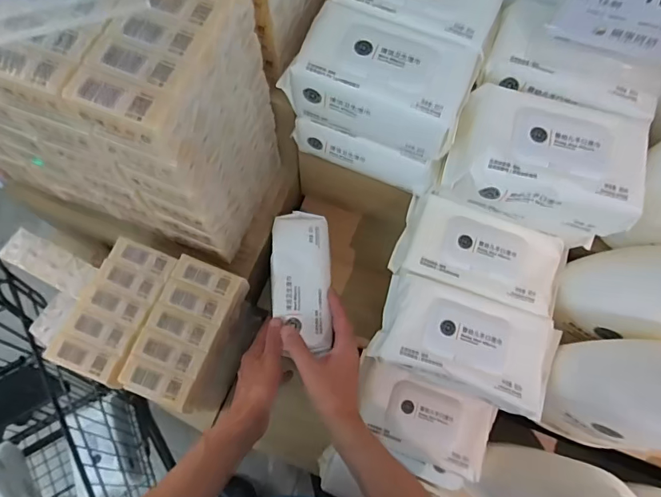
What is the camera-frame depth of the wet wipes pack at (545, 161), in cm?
48.4
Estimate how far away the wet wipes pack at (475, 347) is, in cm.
51.5
